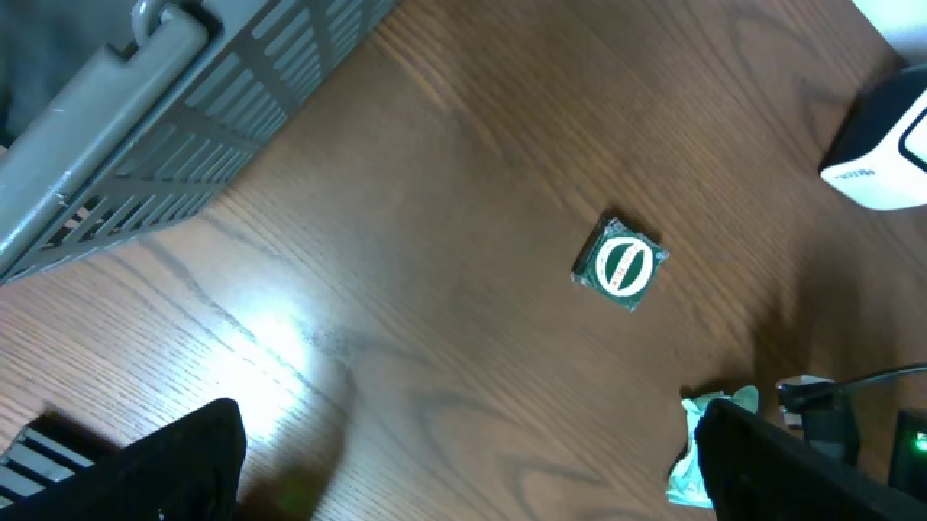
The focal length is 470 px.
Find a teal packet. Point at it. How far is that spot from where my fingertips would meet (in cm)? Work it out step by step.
Where the fingertips would meet: pixel (462, 427), depth ≈ 9.5 cm
Teal packet: pixel (619, 261), depth ≈ 41.2 cm
Ahead = object depth - fingertip depth = 41.2 - 9.5 = 31.7 cm
Right of the fingertips ≈ 13.5 cm
Down from the fingertips ≈ -3.4 cm
Straight-line distance = sqrt(ahead^2 + right^2 + down^2) = sqrt(31.7^2 + 13.5^2 + (-3.4)^2) = 34.6 cm
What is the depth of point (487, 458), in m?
0.438
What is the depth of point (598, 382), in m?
0.453
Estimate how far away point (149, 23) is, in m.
0.137
